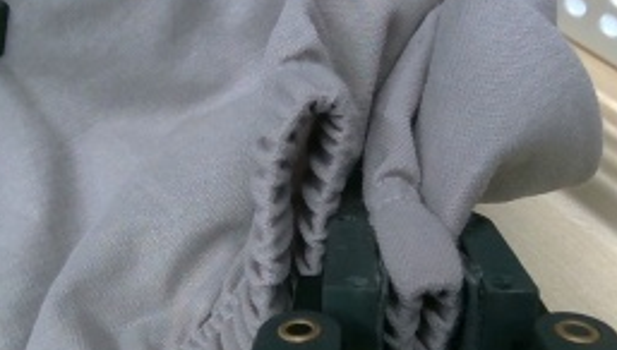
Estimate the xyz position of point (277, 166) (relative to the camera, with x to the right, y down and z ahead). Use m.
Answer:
(-0.005, -0.001, 0.094)

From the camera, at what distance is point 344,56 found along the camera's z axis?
0.364 feet

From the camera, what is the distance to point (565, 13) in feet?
0.627

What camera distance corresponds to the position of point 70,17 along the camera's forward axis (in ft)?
0.507

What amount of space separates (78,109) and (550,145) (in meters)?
0.139

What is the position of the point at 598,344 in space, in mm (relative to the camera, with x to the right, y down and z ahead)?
(39, 23, 65)

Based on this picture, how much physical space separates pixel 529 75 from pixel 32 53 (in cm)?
14.0

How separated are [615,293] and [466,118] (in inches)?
4.49

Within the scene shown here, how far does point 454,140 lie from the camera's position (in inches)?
3.69

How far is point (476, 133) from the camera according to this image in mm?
91

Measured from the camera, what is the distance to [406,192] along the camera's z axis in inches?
3.76

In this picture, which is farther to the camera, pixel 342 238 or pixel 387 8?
pixel 387 8

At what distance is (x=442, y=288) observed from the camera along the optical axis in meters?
0.080

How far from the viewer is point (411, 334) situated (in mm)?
82

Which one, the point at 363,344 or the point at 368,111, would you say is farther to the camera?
the point at 368,111

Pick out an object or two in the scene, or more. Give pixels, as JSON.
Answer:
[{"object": "ribbed elastic waistband", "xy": [301, 171]}]

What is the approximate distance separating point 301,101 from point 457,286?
0.042m

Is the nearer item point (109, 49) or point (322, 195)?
point (322, 195)
